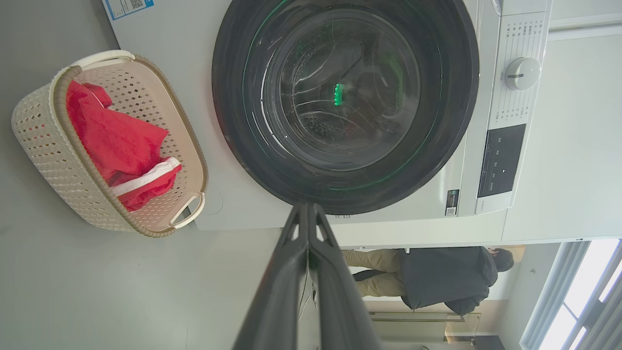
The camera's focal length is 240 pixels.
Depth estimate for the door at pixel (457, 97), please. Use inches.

15 inches

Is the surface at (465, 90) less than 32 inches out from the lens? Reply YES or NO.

YES

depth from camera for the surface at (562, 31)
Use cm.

45 centimeters

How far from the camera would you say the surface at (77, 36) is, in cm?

38 centimeters

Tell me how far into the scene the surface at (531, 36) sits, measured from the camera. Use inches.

15 inches

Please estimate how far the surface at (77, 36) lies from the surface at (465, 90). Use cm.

66 centimeters

